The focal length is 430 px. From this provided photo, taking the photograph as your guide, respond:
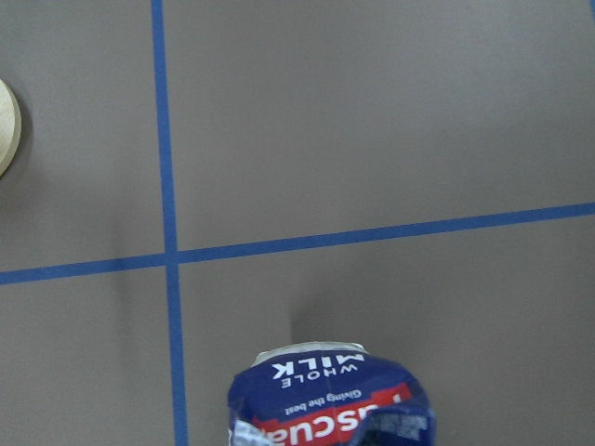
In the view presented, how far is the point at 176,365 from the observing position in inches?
13.49

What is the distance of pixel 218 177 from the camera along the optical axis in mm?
370

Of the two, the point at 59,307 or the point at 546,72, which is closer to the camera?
the point at 59,307

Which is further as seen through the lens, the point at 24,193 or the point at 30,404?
the point at 24,193

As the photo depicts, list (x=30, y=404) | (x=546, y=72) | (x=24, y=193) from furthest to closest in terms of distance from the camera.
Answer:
(x=546, y=72), (x=24, y=193), (x=30, y=404)

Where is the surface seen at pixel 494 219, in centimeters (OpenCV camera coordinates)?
(16.7, -0.5, 36.7)

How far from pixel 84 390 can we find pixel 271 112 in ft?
0.90

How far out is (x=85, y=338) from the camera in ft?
1.13

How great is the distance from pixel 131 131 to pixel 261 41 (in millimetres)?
142

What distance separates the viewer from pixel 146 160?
0.37 m

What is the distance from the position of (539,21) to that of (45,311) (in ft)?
1.66

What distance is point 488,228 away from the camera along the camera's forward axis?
0.37 meters

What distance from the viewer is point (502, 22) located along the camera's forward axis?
0.40 metres

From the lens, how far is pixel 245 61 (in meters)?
0.39

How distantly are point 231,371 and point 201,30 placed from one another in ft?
0.98

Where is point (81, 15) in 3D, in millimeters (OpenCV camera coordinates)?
(-198, -193, 394)

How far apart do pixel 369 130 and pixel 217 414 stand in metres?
0.27

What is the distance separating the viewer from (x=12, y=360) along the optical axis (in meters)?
0.34

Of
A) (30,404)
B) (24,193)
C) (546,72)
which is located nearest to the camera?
(30,404)

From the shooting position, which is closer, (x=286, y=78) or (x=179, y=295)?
(x=179, y=295)

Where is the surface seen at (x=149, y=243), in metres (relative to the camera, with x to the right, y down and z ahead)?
(-0.123, 0.015, 0.359)

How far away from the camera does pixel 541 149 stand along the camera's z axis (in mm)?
379

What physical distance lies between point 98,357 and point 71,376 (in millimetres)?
25
